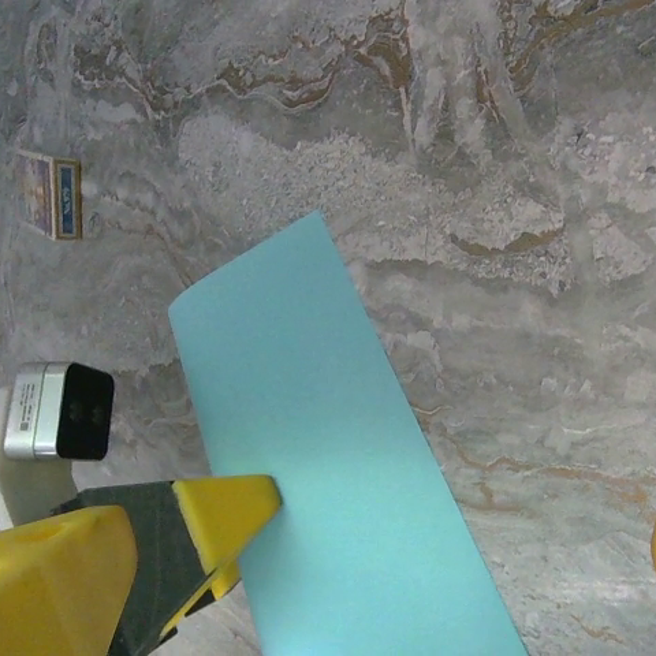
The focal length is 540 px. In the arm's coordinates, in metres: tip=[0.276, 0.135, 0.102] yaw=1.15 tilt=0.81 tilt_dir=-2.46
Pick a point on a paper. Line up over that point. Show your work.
Paper: at (332, 465)
Going straight down, the gripper lands at: (598, 420)
Offset right in the image ≈ -0.112 m
Offset up in the image ≈ -0.039 m
Image right, in the arm's axes = (cos(yaw), sin(yaw)) = (cos(1.15), sin(1.15)) = (0.408, 0.913)
Image up, in the arm's axes = (-sin(yaw), cos(yaw)) = (-0.913, 0.408)
Move = offset right × image right + offset up × image up = -0.112 × (0.408, 0.913) + (-0.039) × (-0.913, 0.408) = (-0.010, -0.118) m
New position = tip + move = (0.276, 0.135) + (-0.010, -0.118) = (0.266, 0.017) m
Length of the move = √((-0.010)² + (-0.118)²) = 0.118 m
Lined up before the move (within 0.02 m)? 0.118 ≥ 0.02, so no
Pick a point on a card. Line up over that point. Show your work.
Card: at (53, 194)
Going straight down, the gripper lands at: (598, 420)
Offset right in the image ≈ -0.386 m
Offset up in the image ≈ 0.104 m
Image right, in the arm's axes = (cos(yaw), sin(yaw)) = (cos(1.15), sin(1.15)) = (0.408, 0.913)
Image up, in the arm's axes = (-sin(yaw), cos(yaw)) = (-0.913, 0.408)
Move = offset right × image right + offset up × image up = -0.386 × (0.408, 0.913) + 0.104 × (-0.913, 0.408) = (-0.252, -0.310) m
New position = tip + move = (0.276, 0.135) + (-0.252, -0.310) = (0.024, -0.175) m
Length of the move = √((-0.252)² + (-0.310)²) = 0.400 m
Lined up before the move (within 0.02 m)? 0.400 ≥ 0.02, so no
